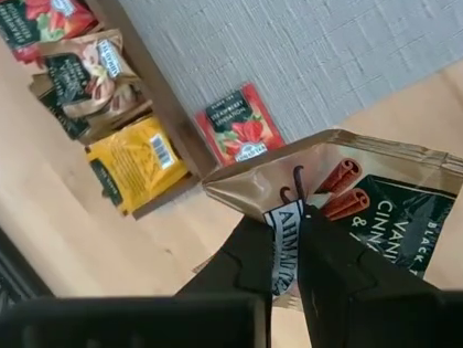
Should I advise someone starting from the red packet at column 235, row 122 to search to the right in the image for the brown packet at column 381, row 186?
yes
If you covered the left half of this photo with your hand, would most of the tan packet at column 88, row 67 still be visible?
no
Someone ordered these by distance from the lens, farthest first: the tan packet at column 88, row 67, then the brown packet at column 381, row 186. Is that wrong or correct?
correct
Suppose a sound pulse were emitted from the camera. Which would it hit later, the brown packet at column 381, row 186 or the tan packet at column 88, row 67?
the tan packet
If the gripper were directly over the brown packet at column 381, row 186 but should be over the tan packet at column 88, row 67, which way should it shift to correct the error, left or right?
left
